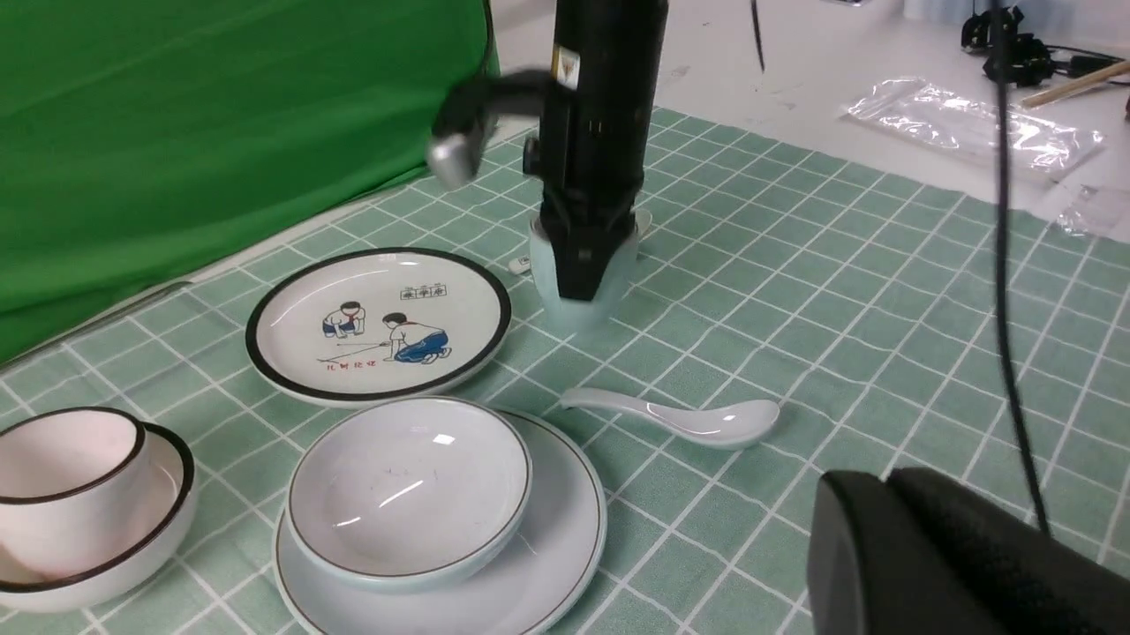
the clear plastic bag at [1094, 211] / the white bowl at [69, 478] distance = 0.859 m.
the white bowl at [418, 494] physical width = 0.125 m.
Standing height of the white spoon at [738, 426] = 0.024 m.
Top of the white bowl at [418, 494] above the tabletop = 0.050 m.
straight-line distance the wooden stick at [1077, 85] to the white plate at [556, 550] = 0.955 m.
